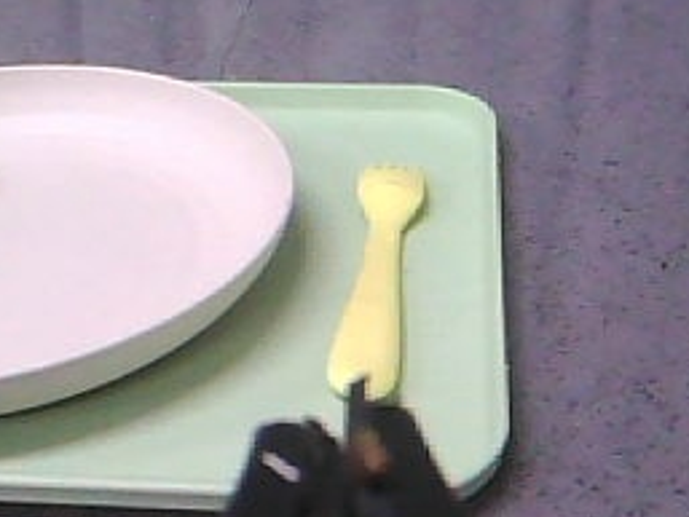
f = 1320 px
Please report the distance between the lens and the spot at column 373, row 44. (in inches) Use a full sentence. The depth of the spot at column 373, row 44 is 25.5 inches.
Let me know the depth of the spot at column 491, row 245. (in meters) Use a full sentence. The distance from the camera to the spot at column 491, row 245 is 0.468 meters.
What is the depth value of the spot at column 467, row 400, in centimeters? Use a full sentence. The spot at column 467, row 400 is at a depth of 40.0 centimeters.
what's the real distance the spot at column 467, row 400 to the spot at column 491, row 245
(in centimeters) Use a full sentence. The spot at column 491, row 245 lies at a distance from the spot at column 467, row 400 of about 8.4 centimeters.
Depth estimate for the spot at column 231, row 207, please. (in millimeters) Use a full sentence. The spot at column 231, row 207 lies at roughly 494 millimeters from the camera.
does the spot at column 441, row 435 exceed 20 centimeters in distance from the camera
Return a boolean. True
